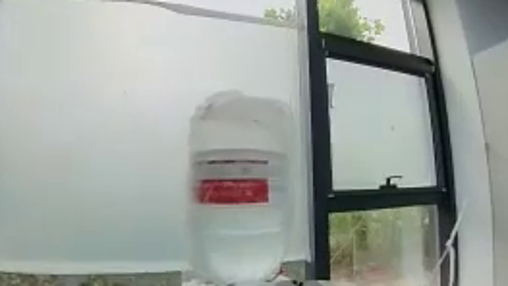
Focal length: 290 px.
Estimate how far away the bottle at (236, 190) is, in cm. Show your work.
Physical size ≈ 22.7 cm
Edge pixels: (192, 190), (292, 190)
Size in pixels = 292 − 192 = 100 px
Depth = focal length × physical size / size in pixels = 290 × 22.7 / 100 = 65.8 cm
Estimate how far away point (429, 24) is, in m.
1.784
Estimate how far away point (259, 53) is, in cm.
138.3
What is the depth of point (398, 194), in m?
1.481
